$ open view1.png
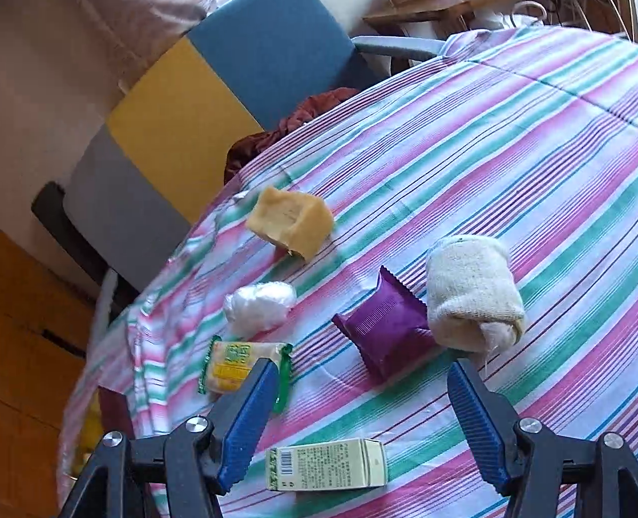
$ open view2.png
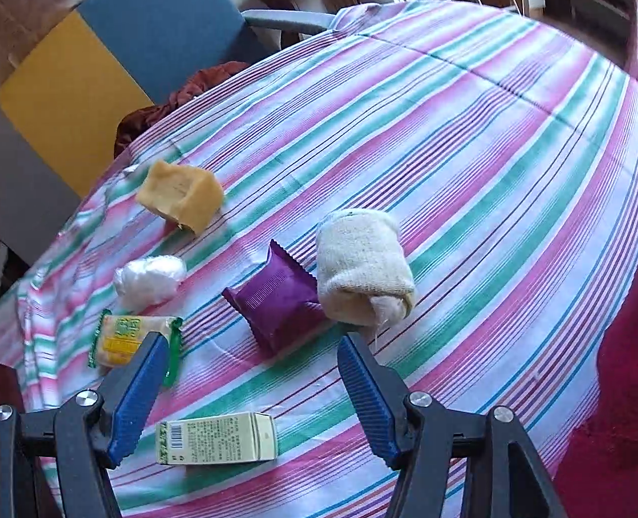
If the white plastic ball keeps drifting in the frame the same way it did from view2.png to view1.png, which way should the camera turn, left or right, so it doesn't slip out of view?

right

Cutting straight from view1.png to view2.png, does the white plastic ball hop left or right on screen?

left

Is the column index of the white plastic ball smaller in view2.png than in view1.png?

yes

